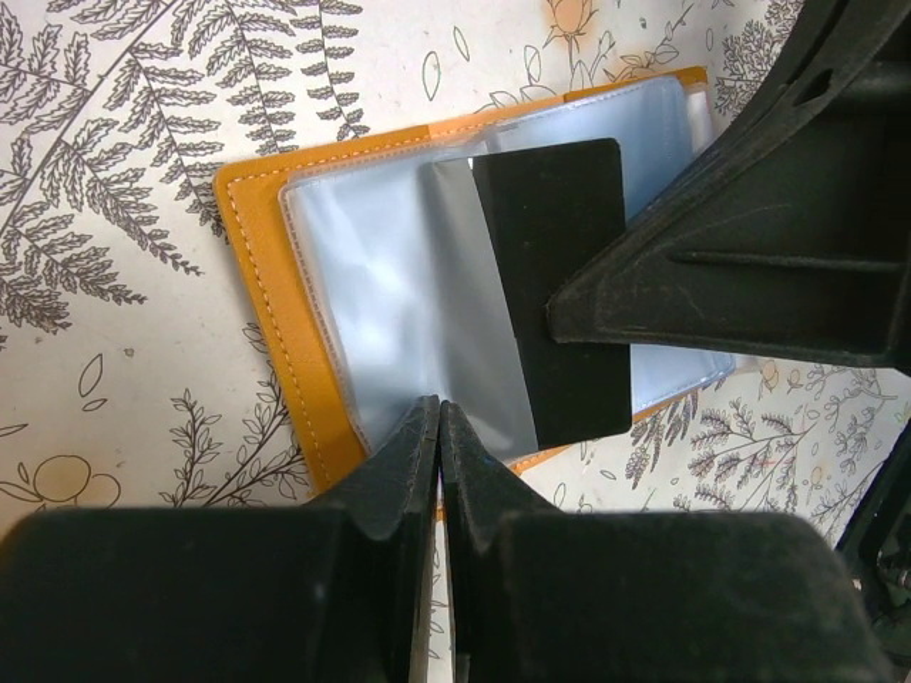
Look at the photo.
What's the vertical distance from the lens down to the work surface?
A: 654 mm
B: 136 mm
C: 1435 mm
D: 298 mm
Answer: B
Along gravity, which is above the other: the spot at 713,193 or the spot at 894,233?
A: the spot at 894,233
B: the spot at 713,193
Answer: A
